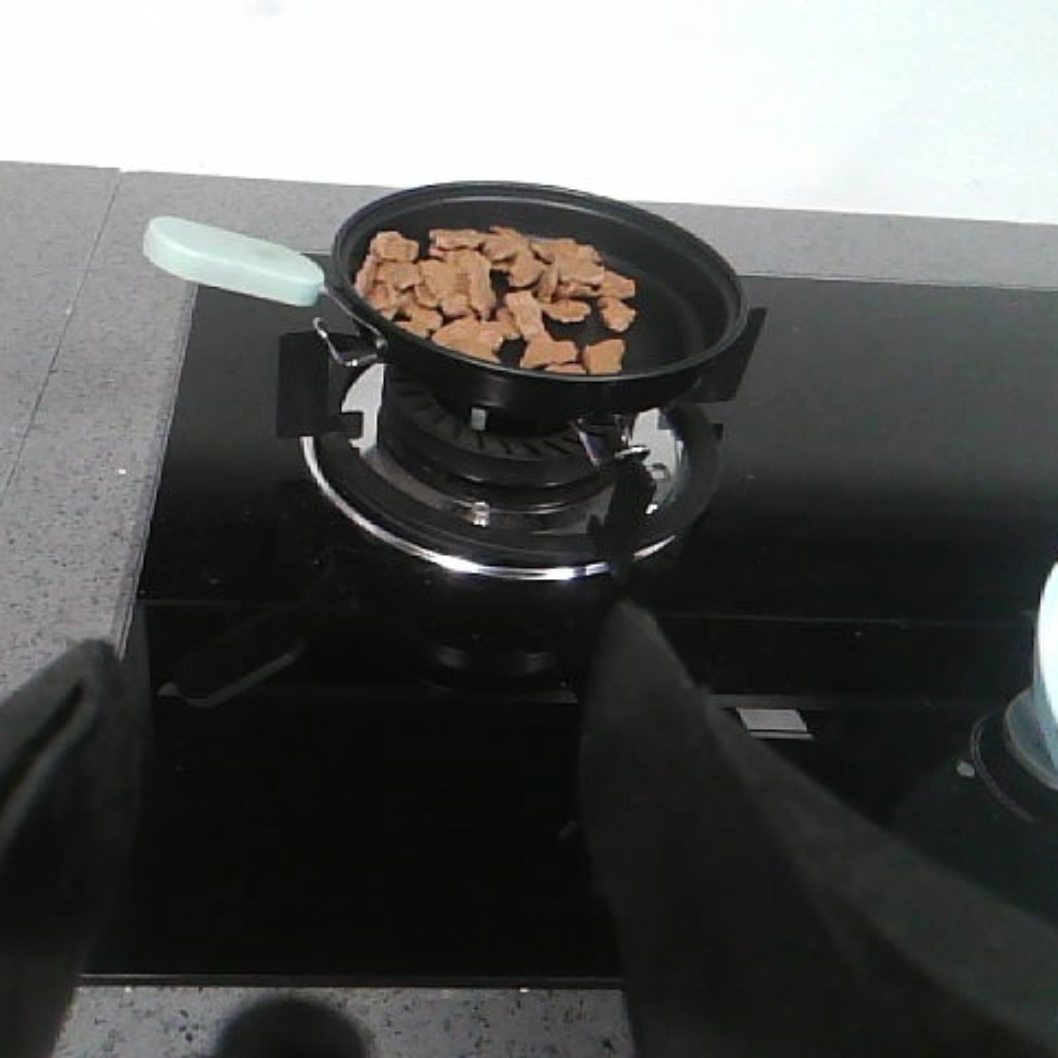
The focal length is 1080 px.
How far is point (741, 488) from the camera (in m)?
0.474
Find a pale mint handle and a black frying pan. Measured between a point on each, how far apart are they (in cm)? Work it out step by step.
Pale mint handle: at (210, 254), depth: about 35.6 cm
Black frying pan: at (688, 303), depth: about 45.1 cm
Difference in the image plane: about 18.4 cm
Depth difference = 45.1 - 35.6 = 9.5 cm
Distance = sqrt(difference in the image plane^2 + depth difference^2) = sqrt(18.4^2 + 9.5^2) = 20.7 cm
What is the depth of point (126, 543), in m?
0.421
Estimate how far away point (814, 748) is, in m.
0.368
